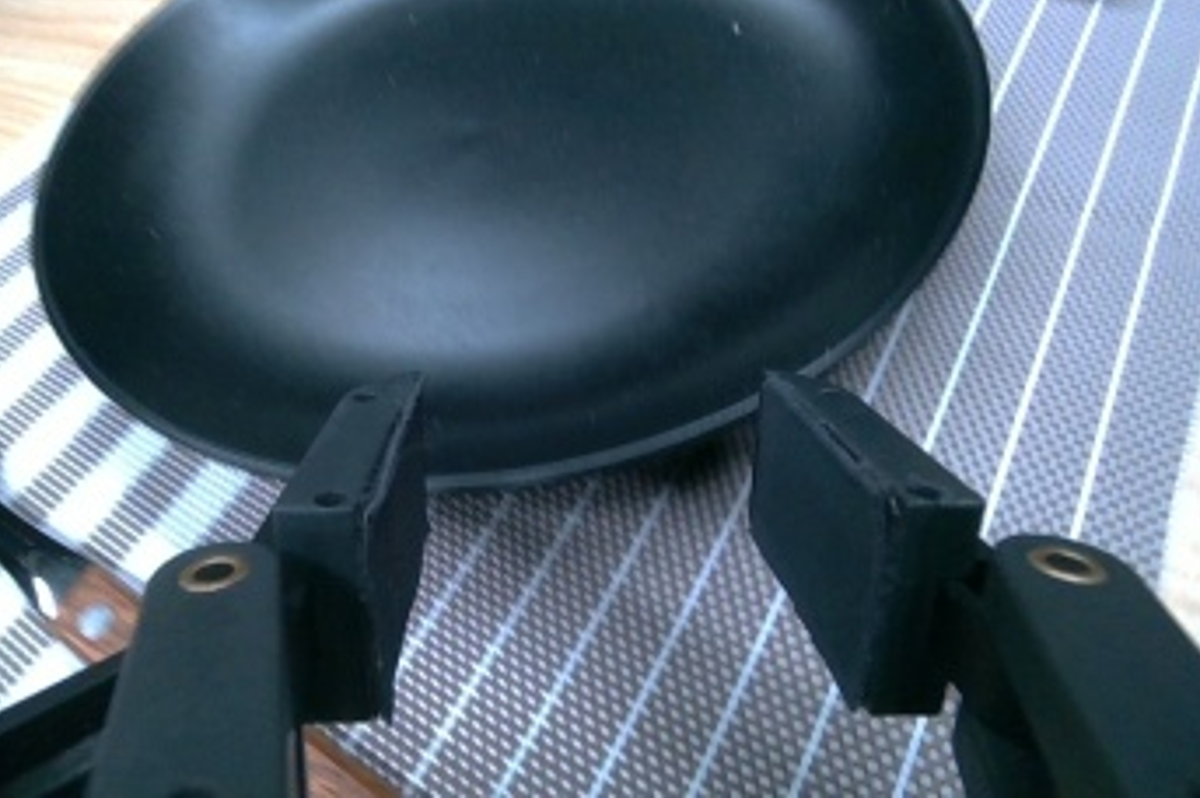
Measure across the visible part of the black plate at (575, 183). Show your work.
Real size ~ 19.4 cm
Edge pixels: (36, 222), (956, 222)
Apparent size = 956 - 36 = 920 px
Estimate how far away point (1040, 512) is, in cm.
13.5
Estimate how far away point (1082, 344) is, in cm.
15.2
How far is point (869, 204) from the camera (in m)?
0.160
